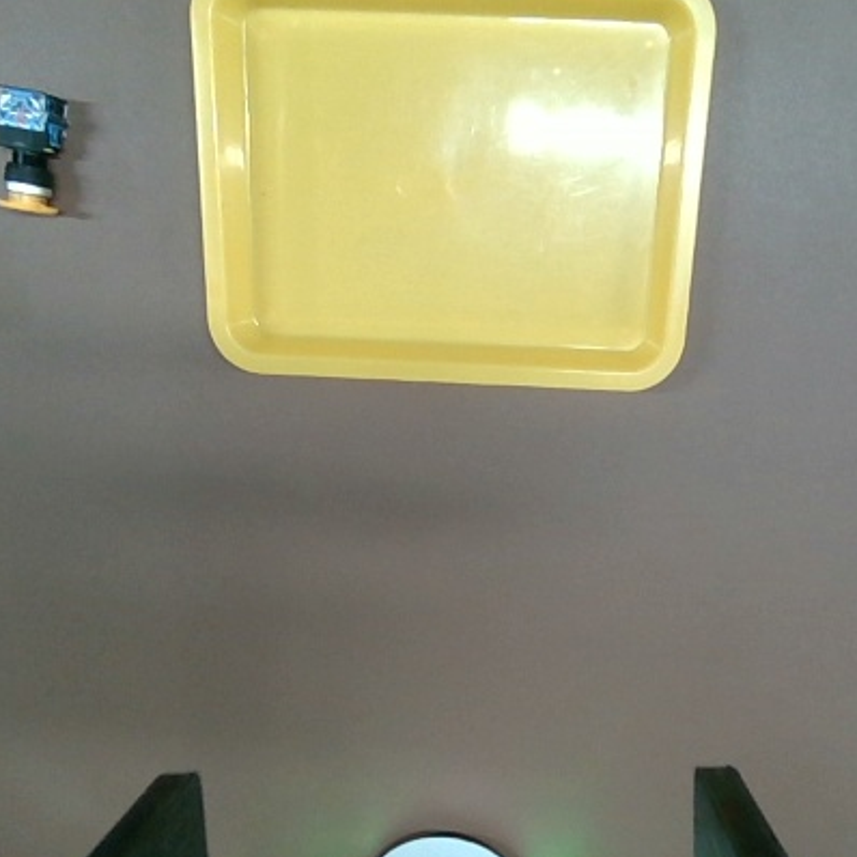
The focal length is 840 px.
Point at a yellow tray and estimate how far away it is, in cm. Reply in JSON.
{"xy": [457, 175], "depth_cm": 57.2}
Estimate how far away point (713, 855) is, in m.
0.133
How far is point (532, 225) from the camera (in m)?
0.579
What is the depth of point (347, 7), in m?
0.542
